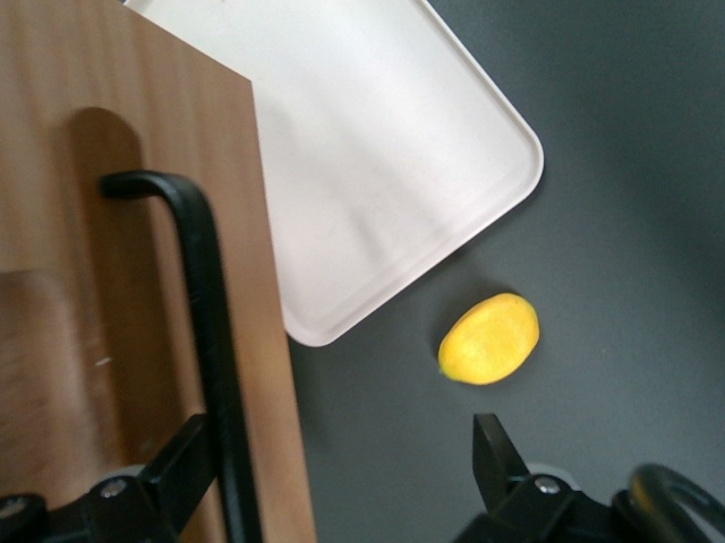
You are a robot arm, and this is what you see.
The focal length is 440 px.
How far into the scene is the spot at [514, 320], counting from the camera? roughly 320mm
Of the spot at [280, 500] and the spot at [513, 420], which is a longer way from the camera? the spot at [513, 420]
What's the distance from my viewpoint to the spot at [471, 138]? roughly 340mm
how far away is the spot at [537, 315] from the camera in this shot roughly 346mm
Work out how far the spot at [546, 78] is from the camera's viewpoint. roughly 322mm
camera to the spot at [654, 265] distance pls roughly 318mm
